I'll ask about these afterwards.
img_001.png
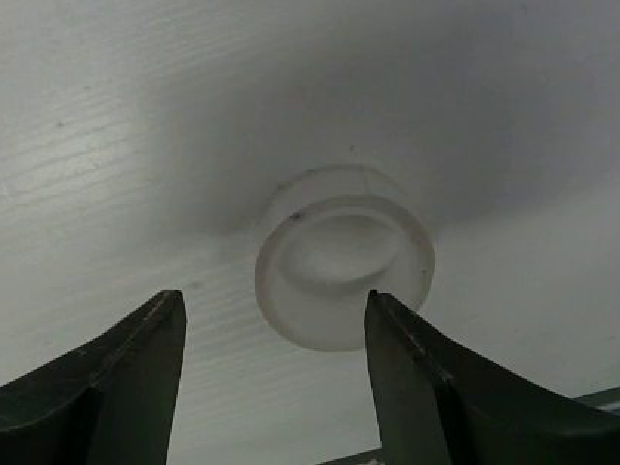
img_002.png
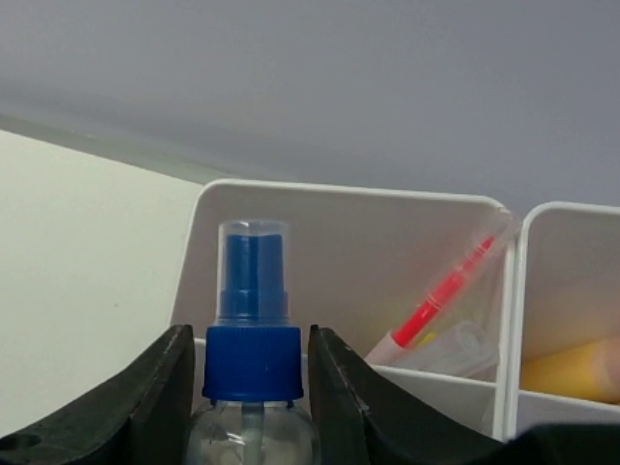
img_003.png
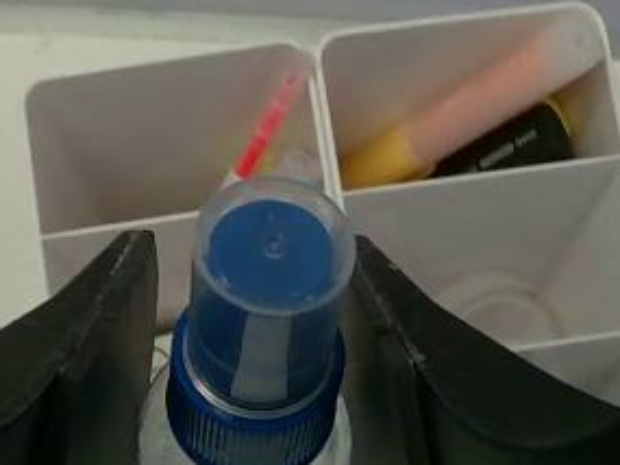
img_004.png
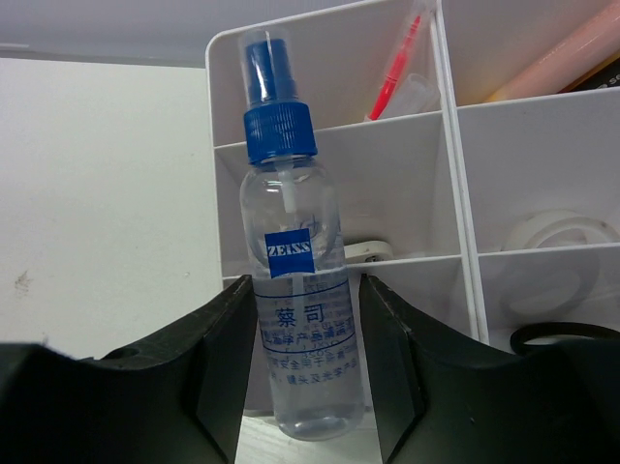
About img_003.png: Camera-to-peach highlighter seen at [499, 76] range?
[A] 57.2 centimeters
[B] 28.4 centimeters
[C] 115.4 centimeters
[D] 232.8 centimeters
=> [B] 28.4 centimeters
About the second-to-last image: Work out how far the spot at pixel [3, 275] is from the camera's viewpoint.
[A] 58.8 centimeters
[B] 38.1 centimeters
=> [B] 38.1 centimeters
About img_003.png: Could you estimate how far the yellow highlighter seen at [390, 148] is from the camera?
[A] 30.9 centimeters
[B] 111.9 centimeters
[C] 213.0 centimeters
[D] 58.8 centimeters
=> [A] 30.9 centimeters
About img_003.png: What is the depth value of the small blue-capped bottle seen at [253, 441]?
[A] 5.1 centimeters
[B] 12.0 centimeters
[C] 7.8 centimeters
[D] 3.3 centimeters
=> [B] 12.0 centimeters
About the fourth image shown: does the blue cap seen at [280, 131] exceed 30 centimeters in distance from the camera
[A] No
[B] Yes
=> [A] No
